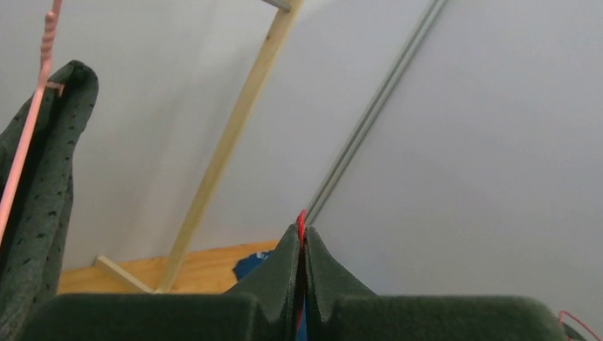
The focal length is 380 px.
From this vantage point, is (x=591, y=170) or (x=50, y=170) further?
(x=591, y=170)

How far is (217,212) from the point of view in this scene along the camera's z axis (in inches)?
32.99

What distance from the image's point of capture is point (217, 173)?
1.890ft

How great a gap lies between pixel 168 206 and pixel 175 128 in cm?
17.4

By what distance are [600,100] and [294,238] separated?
2.659 feet

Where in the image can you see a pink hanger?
(15, 173)

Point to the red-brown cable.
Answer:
[302,220]

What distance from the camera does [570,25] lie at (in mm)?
731

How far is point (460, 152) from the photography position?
0.848m

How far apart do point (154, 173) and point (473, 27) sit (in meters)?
0.743

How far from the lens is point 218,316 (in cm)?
3.3

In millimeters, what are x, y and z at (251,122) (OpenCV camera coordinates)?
(-99, -94, 747)

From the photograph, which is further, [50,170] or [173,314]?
[50,170]

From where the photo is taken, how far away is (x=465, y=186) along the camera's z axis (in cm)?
83.7

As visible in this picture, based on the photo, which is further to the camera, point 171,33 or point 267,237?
point 267,237

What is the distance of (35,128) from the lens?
0.914 feet

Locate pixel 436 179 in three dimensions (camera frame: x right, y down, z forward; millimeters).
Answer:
(316, 21, 880)

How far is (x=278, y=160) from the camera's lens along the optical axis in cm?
86.8

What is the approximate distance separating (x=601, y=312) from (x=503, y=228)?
0.218 meters
